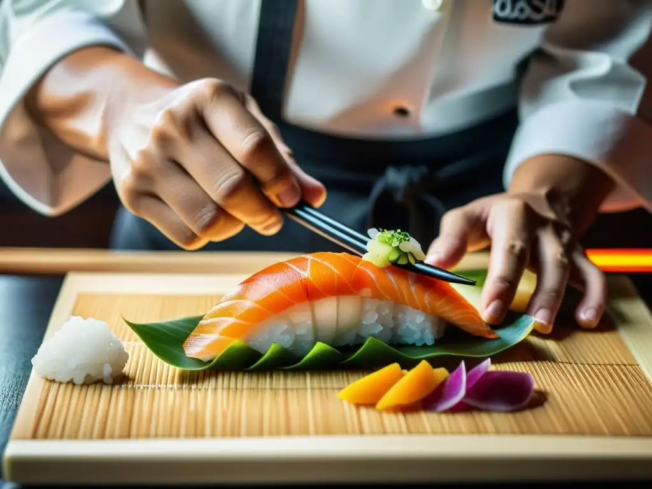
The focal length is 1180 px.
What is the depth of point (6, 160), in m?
0.64
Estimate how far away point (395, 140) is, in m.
0.69
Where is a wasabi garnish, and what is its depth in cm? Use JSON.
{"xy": [392, 248], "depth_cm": 53.8}
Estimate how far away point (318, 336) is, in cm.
53.3
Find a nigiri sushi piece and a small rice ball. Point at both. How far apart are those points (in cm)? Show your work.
Nigiri sushi piece: at (332, 309), depth ≈ 53.2 cm
Small rice ball: at (81, 353), depth ≈ 50.1 cm
Offset across the image ≈ 10.8 cm
Depth offset = 53.2 - 50.1 = 3.1 cm
Total distance = √(offset across the image² + depth offset²) = √(10.8² + 3.1²) = 11.2 cm
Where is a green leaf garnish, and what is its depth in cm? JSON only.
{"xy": [325, 355], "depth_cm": 51.3}
